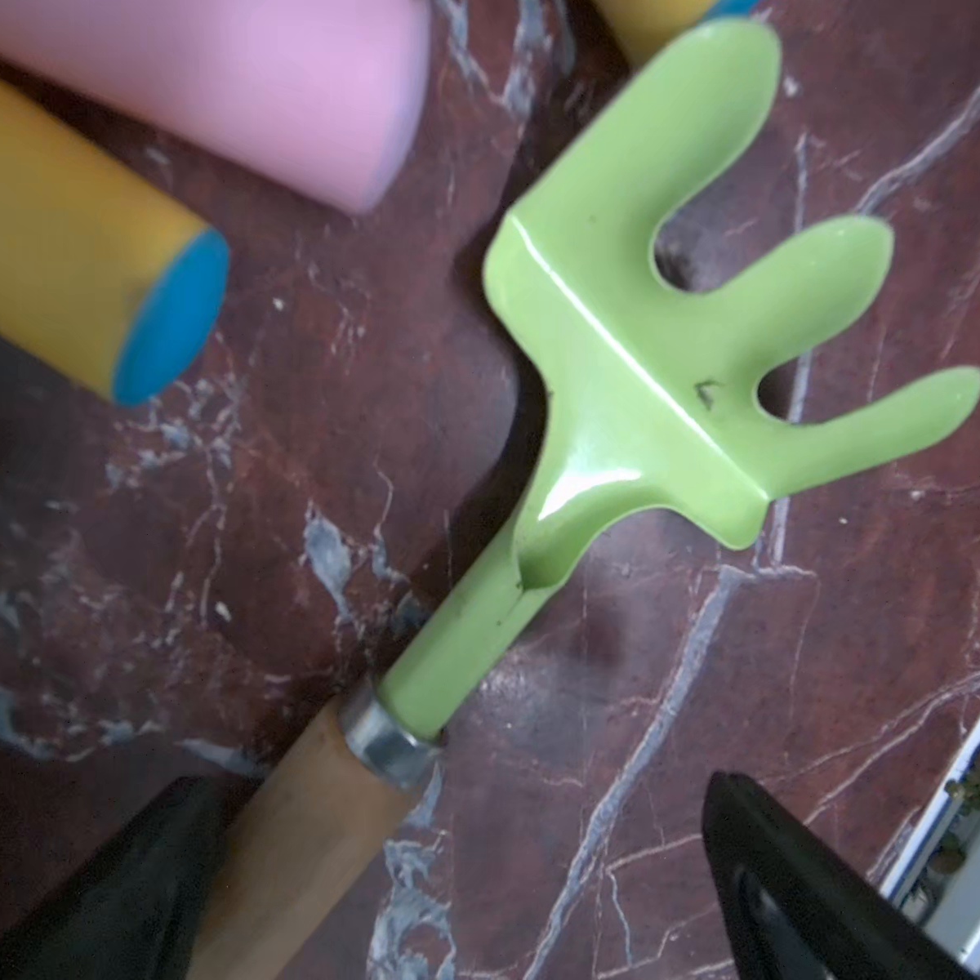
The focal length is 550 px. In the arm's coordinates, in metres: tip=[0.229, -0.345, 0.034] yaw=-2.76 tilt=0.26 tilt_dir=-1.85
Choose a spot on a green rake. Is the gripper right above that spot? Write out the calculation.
Green rake: pixel (634, 340)
Going straight down, the gripper lands at: (444, 720)
Offset right in the picture ≈ 0.031 m
Offset up in the picture ≈ 0.072 m
Picture right, in the arm's axes = (cos(yaw), sin(yaw)) = (cos(-2.76), sin(-2.76)) = (-0.928, -0.372)
Picture up, in the arm's axes = (-sin(yaw), cos(yaw)) = (0.372, -0.928)
Move = offset right × picture right + offset up × picture up = 0.031 × (-0.928, -0.372) + 0.072 × (0.372, -0.928) = (-0.002, -0.078) m
Target = tip + move = (0.229, -0.345) + (-0.002, -0.078) = (0.227, -0.423) m
Length of the move = √((-0.002)² + (-0.078)²) = 0.078 m
Lined up (within 0.02 m)? 0.078 ≥ 0.02, so no
